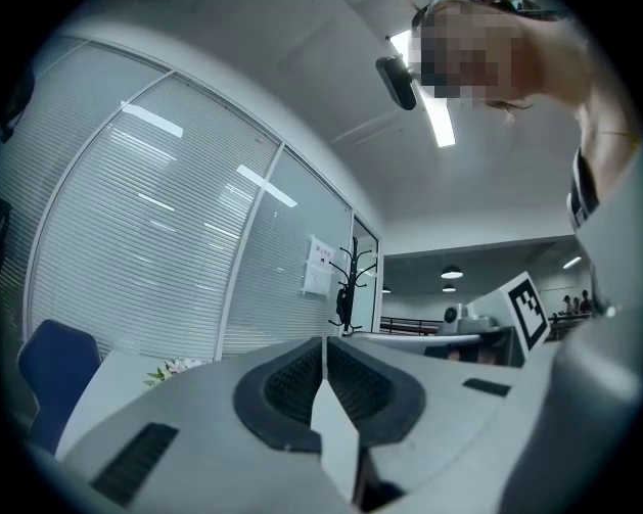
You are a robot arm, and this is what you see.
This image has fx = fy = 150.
Is point (198, 259) nearer to the camera than point (240, 153), or the other way round?
point (198, 259)
Is point (374, 243) farther from the camera than the coat rack near (351, 283)?
yep
What's the distance from my viewpoint to point (229, 231)?
~79.4 centimeters
What's the camera depth reading for point (294, 151)?
~118.0 centimeters
what's the real distance the coat rack near (351, 283) to point (374, 243)
~142.8 centimeters
Give the depth of point (269, 300) relative to the camera.
~93.9 centimeters
